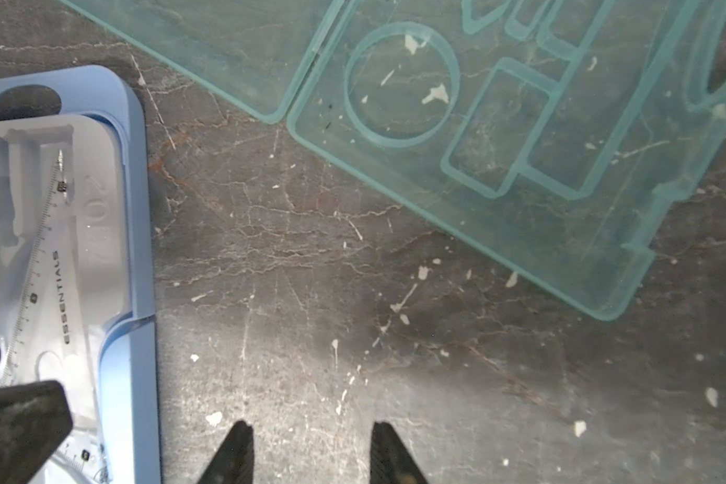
Input: left or right of the gripper, the ruler at column 47, row 344?
Output: left
Input: How far ahead along the tool axis is the ruler at column 47, row 344 from the TCP (inches)? Leave out the unit.
Output: 2.1
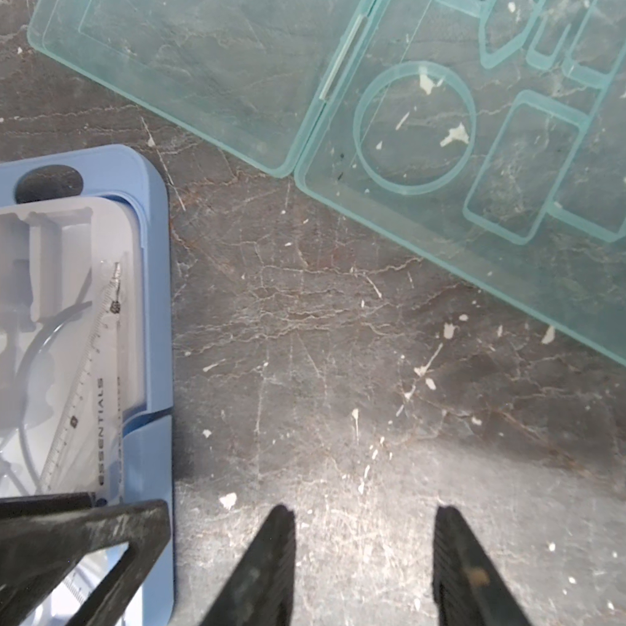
Input: left or right of the gripper, the ruler at column 81, row 468?
Output: left
Input: How far ahead along the tool axis is the ruler at column 81, row 468 from the TCP (inches)? Leave out the unit.
Output: 2.2
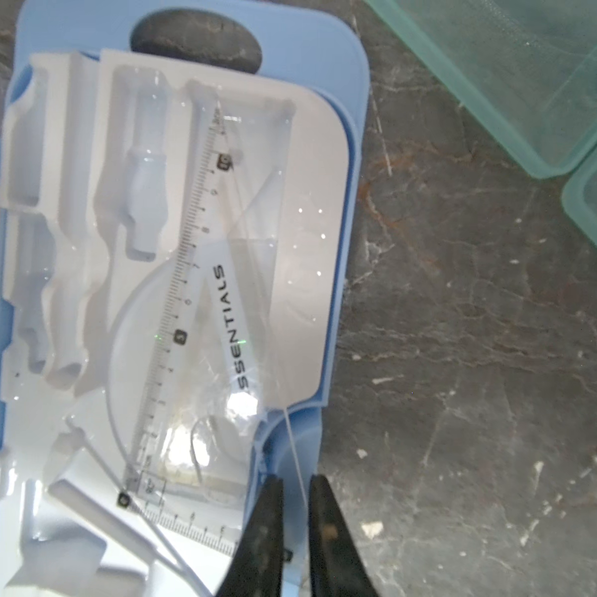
Input: left or right of the gripper, the ruler?
Output: left
